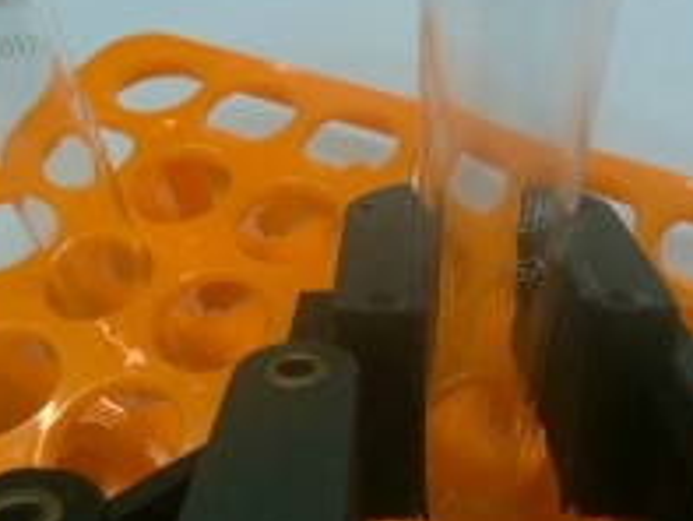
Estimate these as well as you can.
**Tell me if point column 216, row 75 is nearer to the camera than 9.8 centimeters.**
no

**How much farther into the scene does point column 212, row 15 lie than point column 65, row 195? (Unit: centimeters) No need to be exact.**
roughly 15 centimeters

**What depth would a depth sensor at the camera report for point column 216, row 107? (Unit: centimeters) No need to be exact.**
roughly 16 centimeters

